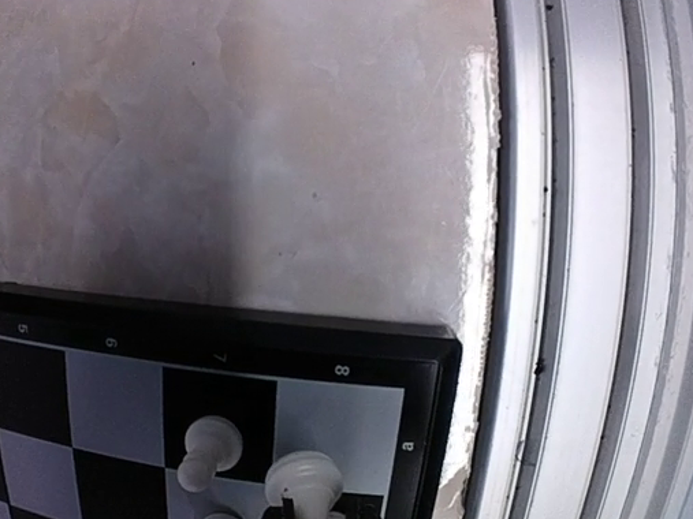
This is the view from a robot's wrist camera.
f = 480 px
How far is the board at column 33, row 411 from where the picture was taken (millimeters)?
Looks like 131 mm.
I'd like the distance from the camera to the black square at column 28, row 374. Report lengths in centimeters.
About 12.9 cm.
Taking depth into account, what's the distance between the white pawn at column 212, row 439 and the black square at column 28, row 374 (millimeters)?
I get 63 mm.
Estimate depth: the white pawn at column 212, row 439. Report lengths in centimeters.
Around 12.0 cm.
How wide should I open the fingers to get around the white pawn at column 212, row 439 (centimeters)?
1.4 cm or so.
